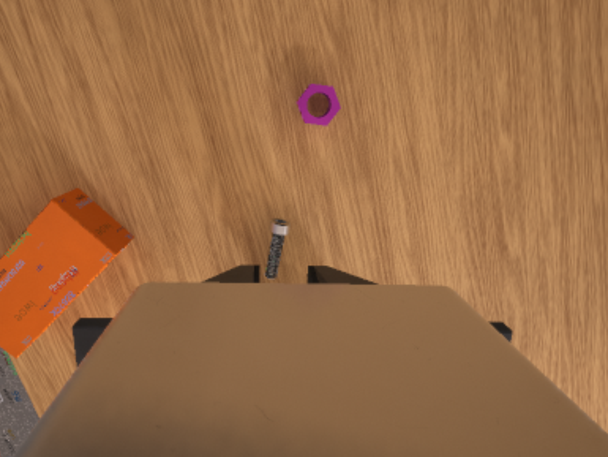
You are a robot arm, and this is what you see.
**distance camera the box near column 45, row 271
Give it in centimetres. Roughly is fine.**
Approximately 25 cm

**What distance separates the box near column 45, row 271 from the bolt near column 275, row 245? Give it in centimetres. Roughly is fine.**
Approximately 16 cm

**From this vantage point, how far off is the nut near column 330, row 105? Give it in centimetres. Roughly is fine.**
Approximately 26 cm

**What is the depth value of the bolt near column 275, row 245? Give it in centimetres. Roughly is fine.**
Approximately 28 cm

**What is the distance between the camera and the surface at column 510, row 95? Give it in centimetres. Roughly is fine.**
Approximately 28 cm

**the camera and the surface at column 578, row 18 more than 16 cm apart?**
Yes

